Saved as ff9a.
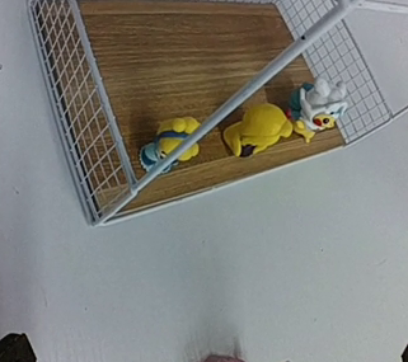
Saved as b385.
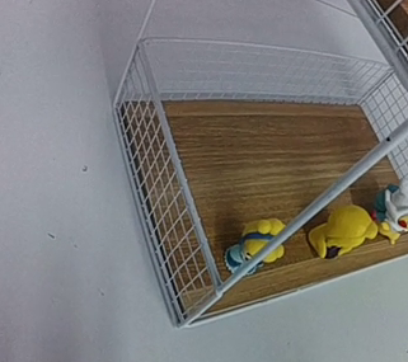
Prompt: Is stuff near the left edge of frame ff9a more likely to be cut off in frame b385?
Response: no

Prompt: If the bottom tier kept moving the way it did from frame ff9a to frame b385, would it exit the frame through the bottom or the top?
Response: the bottom

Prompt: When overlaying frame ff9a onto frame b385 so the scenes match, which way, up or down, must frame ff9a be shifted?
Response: down

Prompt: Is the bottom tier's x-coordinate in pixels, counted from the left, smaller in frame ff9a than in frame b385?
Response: yes

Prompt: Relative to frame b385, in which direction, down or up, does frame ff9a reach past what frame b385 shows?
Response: down

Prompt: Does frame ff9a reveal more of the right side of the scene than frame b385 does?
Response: yes

